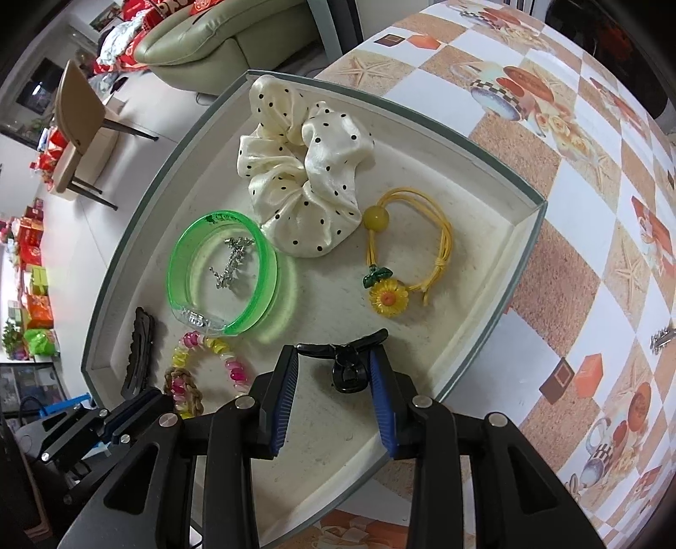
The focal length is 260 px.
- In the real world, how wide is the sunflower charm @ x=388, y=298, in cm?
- 1.9 cm.
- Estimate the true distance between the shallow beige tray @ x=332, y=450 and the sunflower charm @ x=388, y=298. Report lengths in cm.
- 9.1 cm.
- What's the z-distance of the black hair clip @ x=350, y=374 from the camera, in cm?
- 11.6 cm.
